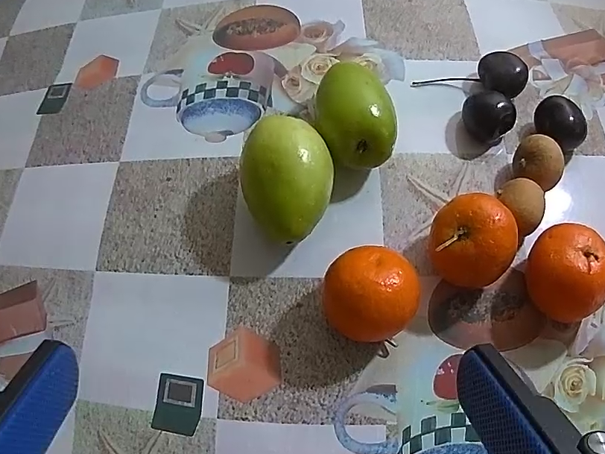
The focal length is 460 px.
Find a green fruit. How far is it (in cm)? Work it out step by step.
Location: (286, 167)
Opposite edges: (273, 238), (297, 118)
Size in the image = √((297 − 273)² + (238 − 118)²) = 122 px
Physical size ≈ 5.0 cm
Distance = focal length × physical size ÷ size in the image = 460 × 5.0 ÷ 122 = 18.9 cm
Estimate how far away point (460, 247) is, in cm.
16.0
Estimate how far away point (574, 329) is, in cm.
16.1
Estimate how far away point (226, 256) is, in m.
0.203
